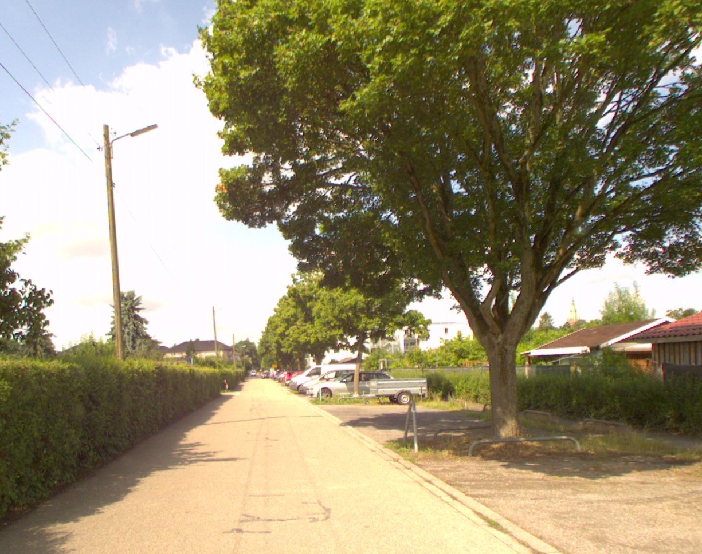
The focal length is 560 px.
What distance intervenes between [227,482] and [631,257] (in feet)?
34.8

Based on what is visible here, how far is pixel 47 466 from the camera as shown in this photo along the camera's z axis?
622 centimetres

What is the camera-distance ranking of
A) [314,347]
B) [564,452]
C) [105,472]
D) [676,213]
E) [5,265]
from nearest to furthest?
[5,265] < [105,472] < [564,452] < [676,213] < [314,347]

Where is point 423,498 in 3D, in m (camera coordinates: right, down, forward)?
(0.81, 2.54, 6.40)

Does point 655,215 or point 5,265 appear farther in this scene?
point 655,215

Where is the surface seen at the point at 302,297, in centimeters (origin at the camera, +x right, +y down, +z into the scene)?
(-384, 153, 4078)

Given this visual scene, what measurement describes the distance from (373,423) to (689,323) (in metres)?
9.53

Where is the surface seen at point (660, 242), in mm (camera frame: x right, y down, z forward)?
(6207, -576, 13190)

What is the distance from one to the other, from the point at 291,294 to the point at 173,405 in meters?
23.4

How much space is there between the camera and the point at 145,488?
644 cm

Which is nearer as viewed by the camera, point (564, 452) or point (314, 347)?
point (564, 452)

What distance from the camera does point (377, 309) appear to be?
27969 mm

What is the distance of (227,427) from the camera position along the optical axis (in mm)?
13724

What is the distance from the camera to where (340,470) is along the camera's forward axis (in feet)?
26.7

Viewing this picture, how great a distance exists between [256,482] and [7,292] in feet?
15.3

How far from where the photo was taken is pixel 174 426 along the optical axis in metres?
14.1

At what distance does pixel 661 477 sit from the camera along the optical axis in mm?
7796

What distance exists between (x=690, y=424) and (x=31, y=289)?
13.3 m

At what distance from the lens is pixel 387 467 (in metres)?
8.43

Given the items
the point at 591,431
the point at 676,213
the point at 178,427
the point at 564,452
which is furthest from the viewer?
the point at 178,427

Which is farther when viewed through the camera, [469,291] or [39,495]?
[469,291]

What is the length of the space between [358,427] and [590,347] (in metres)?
10.7

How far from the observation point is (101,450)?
861 centimetres
